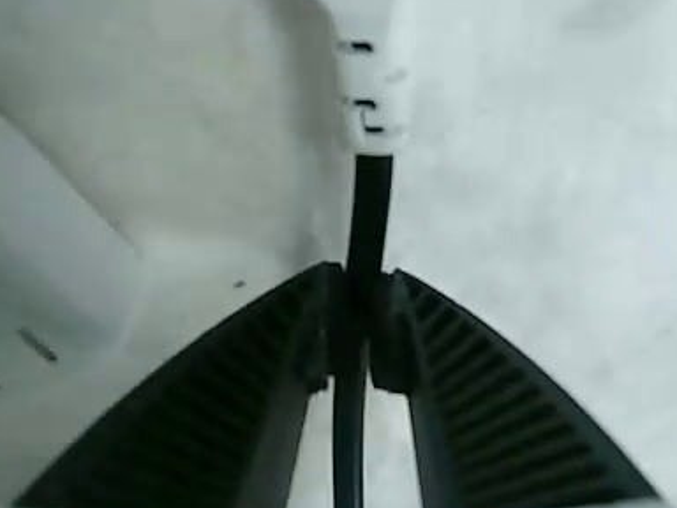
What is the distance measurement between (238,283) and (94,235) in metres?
0.026

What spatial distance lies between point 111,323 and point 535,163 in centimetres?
7.8

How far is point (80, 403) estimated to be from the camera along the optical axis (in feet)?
0.551

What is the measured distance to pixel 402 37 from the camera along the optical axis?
112 mm

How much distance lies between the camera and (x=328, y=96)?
4.80 inches

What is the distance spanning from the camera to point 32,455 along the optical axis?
180 mm

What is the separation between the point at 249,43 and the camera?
11.7 centimetres

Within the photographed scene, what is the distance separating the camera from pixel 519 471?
9.1cm

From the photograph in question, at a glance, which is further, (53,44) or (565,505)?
(53,44)

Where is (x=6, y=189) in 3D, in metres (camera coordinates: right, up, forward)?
(-0.052, 0.010, 0.128)

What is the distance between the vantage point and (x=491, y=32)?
114 mm

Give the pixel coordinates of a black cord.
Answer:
(367,198)

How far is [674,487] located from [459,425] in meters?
0.100

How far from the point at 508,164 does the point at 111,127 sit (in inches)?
2.51

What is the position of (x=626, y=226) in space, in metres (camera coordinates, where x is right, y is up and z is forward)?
(0.049, 0.005, 0.134)

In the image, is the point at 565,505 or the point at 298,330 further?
the point at 298,330

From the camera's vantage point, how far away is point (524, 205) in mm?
132

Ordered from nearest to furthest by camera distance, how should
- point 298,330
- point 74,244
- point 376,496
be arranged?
point 298,330 < point 74,244 < point 376,496
